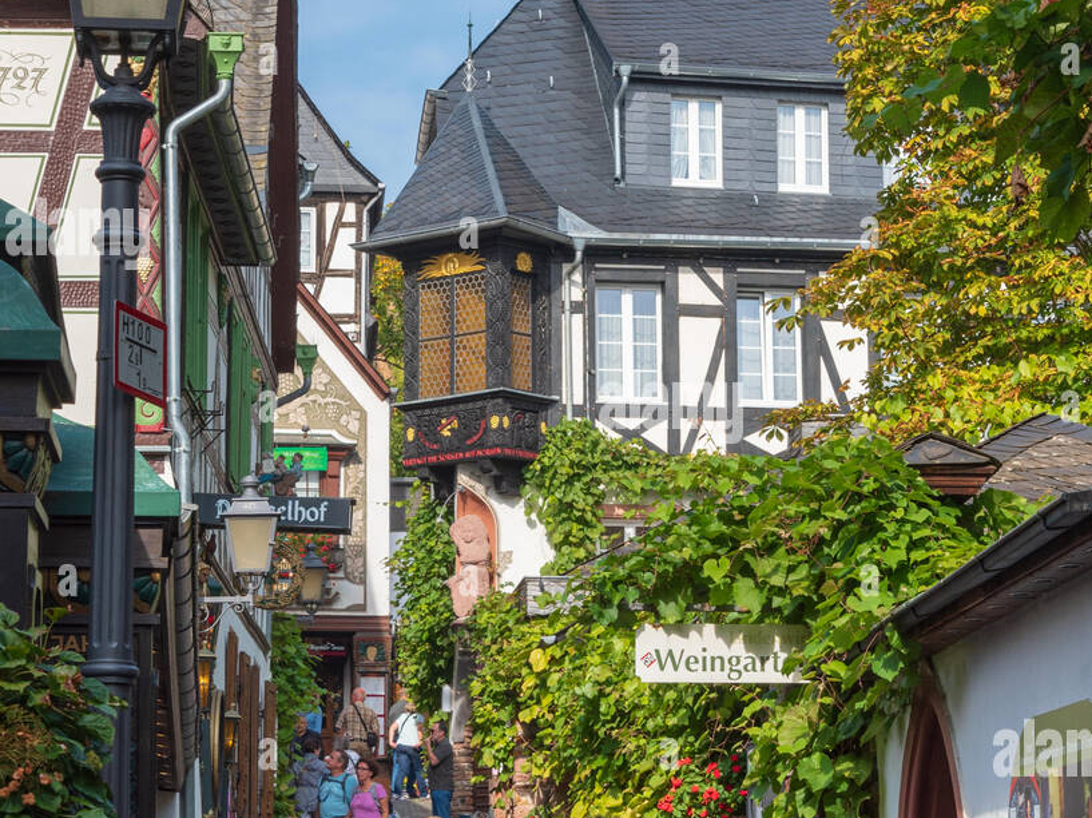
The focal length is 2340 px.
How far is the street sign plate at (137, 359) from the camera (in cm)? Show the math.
Endpoints: (118, 301), (164, 405)
Physical size ~ 29.0 cm
Size in pixels = sqrt((164 - 118)**2 + (405 - 301)**2) = 114 px
Distance = focal length * physical size / size in pixels = 2340 * 29.0 / 114 = 595.3 cm
